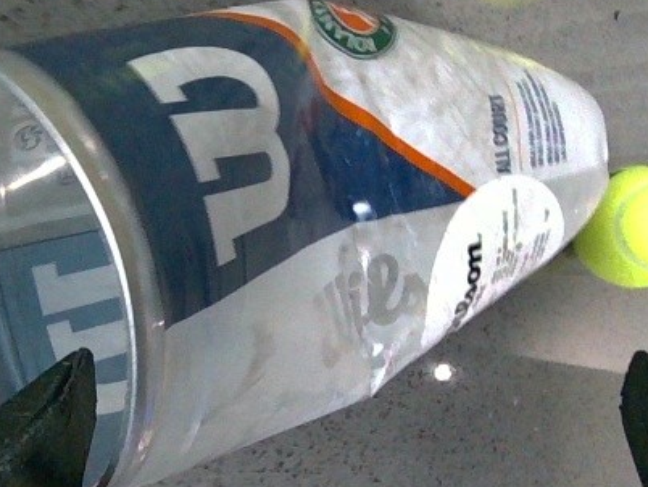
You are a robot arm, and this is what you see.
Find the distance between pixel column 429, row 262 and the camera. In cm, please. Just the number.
14.9
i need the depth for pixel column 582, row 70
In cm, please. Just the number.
40.0
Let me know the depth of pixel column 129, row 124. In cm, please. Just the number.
9.1
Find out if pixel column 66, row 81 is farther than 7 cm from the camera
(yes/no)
yes
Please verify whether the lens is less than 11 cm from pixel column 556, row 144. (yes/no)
no
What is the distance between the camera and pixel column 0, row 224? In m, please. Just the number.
0.132
